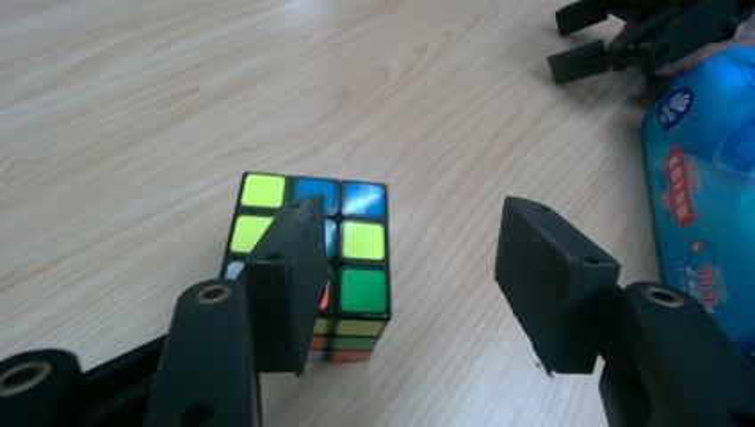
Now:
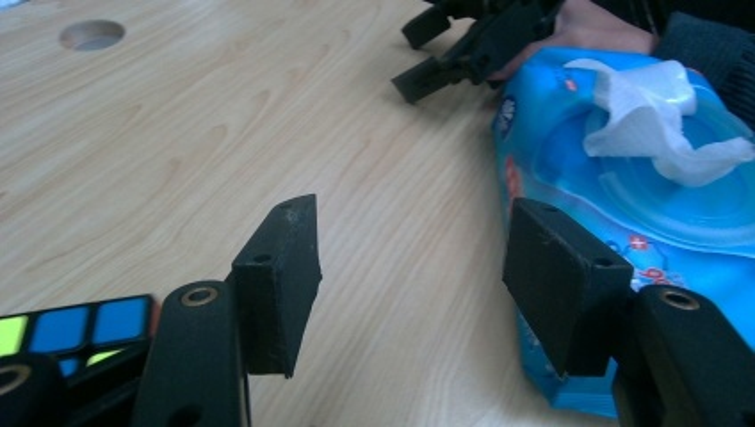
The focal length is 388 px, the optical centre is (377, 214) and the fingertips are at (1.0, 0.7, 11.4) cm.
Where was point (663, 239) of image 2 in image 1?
out of view
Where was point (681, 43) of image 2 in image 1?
out of view
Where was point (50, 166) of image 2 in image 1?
[236, 72]
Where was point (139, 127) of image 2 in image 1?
[311, 54]
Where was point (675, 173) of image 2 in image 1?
out of view
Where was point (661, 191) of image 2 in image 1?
out of view
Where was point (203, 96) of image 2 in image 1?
[367, 39]
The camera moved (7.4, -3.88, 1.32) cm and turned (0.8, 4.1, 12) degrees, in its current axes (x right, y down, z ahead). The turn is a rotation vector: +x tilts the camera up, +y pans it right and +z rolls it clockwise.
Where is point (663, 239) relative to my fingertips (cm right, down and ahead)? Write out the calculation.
Same point in image 1: out of view, so can't triangulate
Depth by eye ~ 16.5 cm
Right of the camera = (x - centre x) * depth / focal length = (663 - 377) * 16.5 / 388 = 12.2 cm
Down from the camera = (y - centre y) * depth / focal length = (239 - 214) * 16.5 / 388 = 1.1 cm
Offset = (right, down, depth) - fingertips = (12.2, 1.1, 16.5) - (1.0, 0.7, 11.4) = (11.2, 0.4, 5.1) cm
Between the fingers? no
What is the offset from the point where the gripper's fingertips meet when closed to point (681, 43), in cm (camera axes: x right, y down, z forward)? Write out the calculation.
Same point in image 1: out of view, so can't triangulate
Depth by eye ~ 24.9 cm
Right of the camera ~ 19.7 cm
Down from the camera ~ -11.1 cm
Offset = (right, down, depth) - fingertips = (19.7, -11.1, 24.9) - (1.0, 0.7, 11.4) = (18.7, -11.8, 13.5) cm
Between the fingers? no
